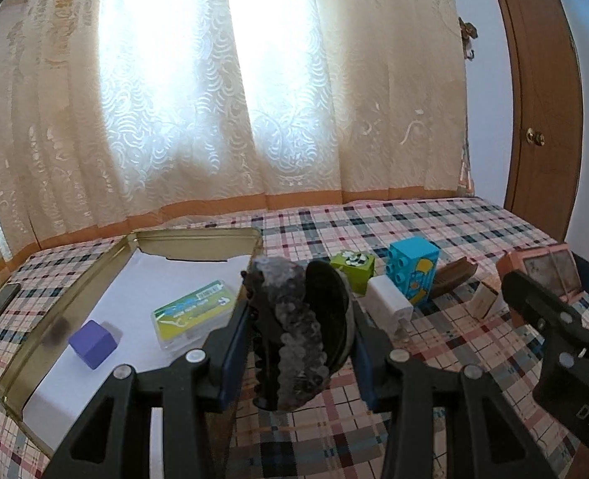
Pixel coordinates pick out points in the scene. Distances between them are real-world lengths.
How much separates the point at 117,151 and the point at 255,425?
18.05 inches

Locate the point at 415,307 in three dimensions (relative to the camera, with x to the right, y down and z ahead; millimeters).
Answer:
(121, 68, 228)

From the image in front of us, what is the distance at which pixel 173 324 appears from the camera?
182mm

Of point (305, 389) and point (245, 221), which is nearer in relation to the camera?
point (305, 389)

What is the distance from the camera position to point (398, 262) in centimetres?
20.8

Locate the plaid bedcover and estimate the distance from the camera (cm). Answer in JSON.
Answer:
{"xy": [451, 225], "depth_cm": 39.0}

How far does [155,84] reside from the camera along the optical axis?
1.146 feet

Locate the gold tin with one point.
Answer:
(61, 312)

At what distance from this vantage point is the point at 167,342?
16.8cm

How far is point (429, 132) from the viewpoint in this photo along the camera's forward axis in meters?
0.44

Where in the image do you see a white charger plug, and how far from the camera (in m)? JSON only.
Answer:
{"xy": [390, 304], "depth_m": 0.188}

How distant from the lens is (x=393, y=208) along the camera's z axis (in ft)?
1.52

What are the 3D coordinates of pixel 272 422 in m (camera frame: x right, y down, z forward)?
(-0.015, 0.119, 0.134)

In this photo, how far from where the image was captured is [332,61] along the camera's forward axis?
36.7 centimetres

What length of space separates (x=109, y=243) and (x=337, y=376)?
47.0cm

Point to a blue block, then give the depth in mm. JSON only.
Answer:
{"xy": [413, 273], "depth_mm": 205}

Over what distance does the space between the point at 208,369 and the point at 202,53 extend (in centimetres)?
43.9

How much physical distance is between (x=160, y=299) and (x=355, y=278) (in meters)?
0.21

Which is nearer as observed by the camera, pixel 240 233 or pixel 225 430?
pixel 225 430

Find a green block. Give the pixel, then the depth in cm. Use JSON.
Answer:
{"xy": [353, 269], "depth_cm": 24.9}

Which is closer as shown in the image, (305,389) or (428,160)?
(305,389)

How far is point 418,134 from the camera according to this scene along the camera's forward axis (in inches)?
17.20

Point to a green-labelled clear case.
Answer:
(195,314)
